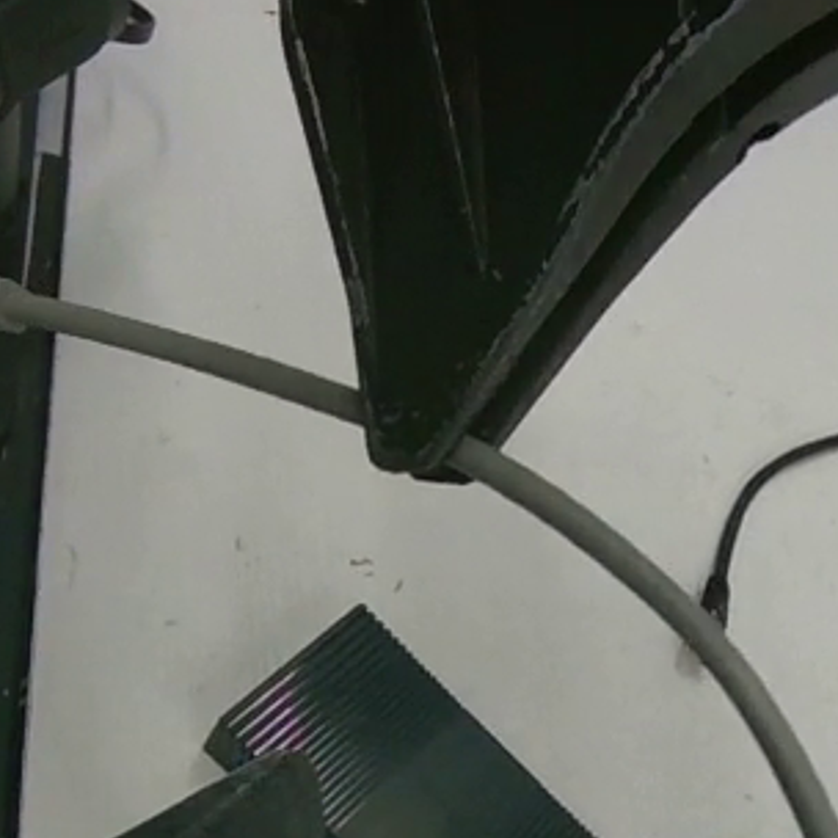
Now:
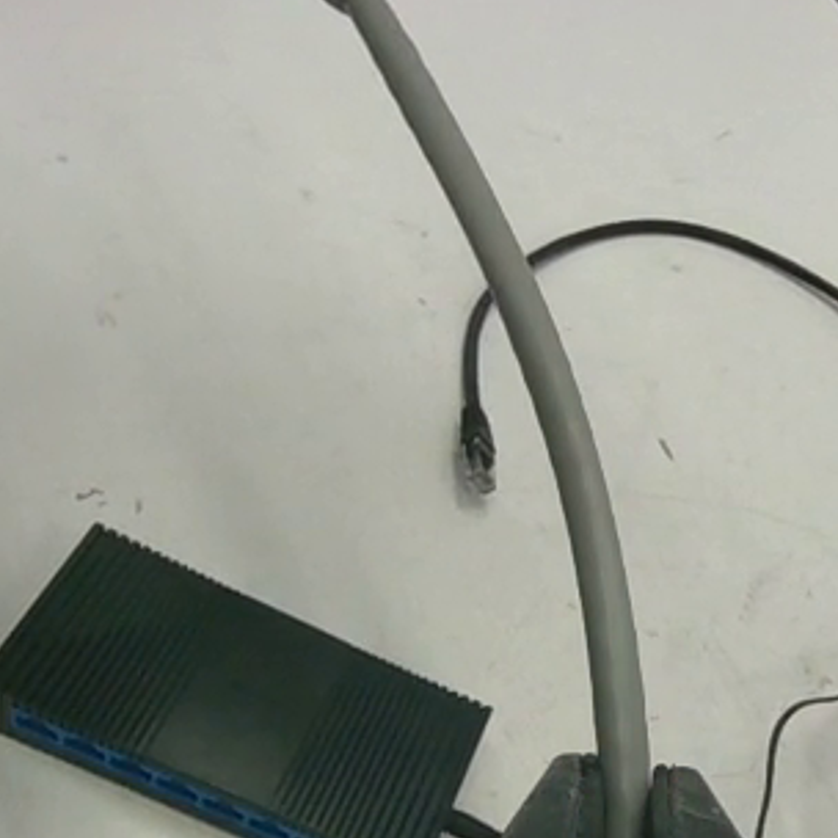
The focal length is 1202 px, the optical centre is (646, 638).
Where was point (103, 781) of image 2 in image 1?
hidden
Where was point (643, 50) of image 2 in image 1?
out of view
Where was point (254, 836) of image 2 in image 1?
out of view
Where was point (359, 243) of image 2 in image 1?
[668, 389]
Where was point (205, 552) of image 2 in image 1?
[441, 647]
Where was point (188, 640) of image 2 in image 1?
[404, 737]
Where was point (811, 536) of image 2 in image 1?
out of view
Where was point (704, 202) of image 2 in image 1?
out of view
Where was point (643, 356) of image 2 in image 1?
out of view
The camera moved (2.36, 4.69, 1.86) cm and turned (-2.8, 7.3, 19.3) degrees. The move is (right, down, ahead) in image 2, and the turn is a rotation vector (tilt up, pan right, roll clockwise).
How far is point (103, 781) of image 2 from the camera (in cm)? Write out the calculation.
Match in image 1: hidden, so can't triangulate
Depth ≈ 36.2 cm
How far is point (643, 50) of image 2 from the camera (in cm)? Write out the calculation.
Match in image 1: out of view, so can't triangulate
Depth ≈ 69.9 cm
